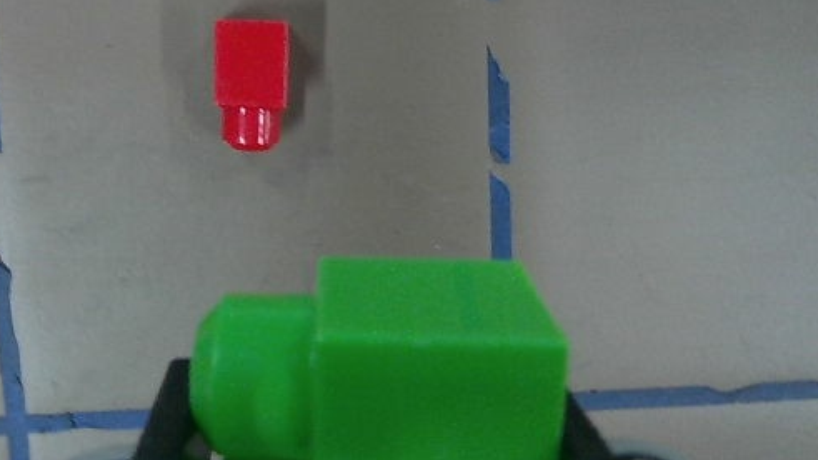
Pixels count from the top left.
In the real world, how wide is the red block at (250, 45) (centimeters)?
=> 3.0 centimeters
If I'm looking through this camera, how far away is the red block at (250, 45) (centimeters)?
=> 32.5 centimeters
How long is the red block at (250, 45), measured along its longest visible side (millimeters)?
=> 56 millimeters
